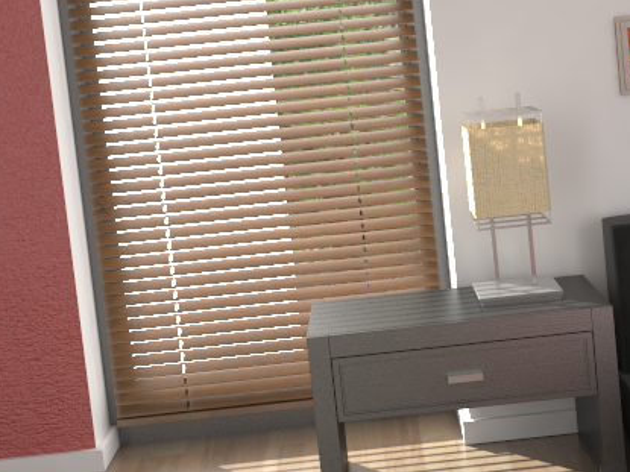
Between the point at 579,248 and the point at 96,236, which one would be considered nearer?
the point at 579,248

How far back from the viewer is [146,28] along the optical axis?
3.71 metres

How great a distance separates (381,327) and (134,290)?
96 centimetres

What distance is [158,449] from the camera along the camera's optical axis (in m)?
3.83

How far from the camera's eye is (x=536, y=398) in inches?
121

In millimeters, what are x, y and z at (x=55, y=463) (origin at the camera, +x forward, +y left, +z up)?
(3681, 688, -604)

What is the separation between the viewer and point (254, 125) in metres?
3.72

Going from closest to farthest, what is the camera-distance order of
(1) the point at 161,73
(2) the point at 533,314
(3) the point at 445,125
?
(2) the point at 533,314 < (3) the point at 445,125 < (1) the point at 161,73

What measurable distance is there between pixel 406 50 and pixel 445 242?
1.80 ft

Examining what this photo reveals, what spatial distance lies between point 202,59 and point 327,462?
122 cm

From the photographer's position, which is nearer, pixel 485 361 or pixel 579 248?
pixel 485 361

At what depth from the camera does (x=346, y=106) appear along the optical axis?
3771 millimetres

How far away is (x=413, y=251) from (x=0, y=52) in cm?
125

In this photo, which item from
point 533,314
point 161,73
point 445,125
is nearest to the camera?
point 533,314

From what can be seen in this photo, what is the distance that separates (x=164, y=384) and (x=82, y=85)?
0.87 m

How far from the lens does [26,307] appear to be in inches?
143

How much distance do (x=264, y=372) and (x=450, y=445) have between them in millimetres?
591

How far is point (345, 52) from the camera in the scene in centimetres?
375

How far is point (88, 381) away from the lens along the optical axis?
3.68 metres

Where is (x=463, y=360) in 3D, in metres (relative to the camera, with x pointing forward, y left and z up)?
(3.08, -0.34, -0.28)

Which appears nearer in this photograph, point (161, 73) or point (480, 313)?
point (480, 313)

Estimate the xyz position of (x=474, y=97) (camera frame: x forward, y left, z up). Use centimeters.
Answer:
(342, -41, 35)

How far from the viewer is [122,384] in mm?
3854
